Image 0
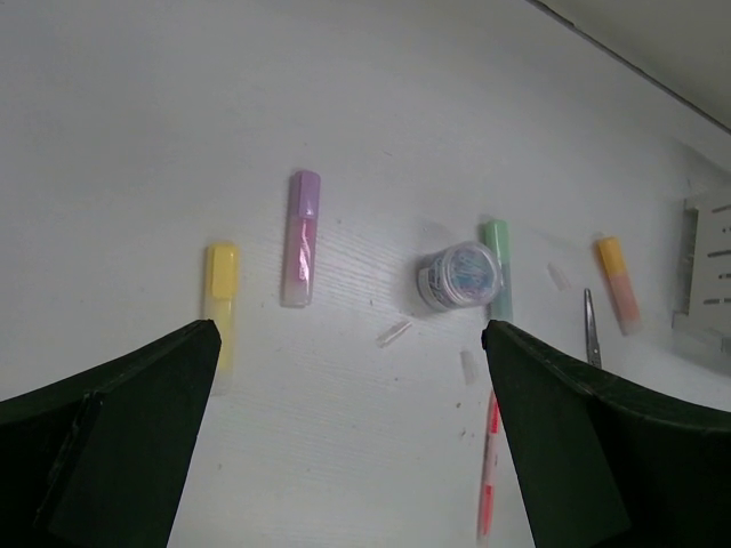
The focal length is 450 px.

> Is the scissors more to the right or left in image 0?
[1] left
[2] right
[2] right
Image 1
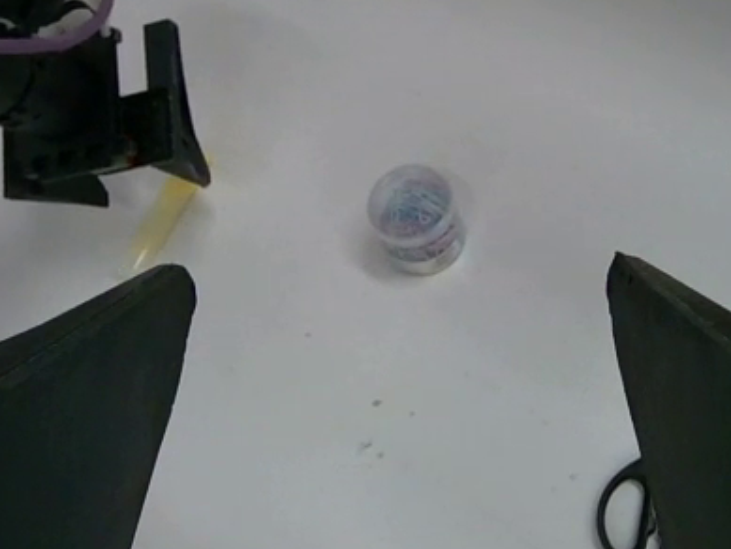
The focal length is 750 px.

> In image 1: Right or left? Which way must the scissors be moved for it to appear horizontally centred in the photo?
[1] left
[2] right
[1] left
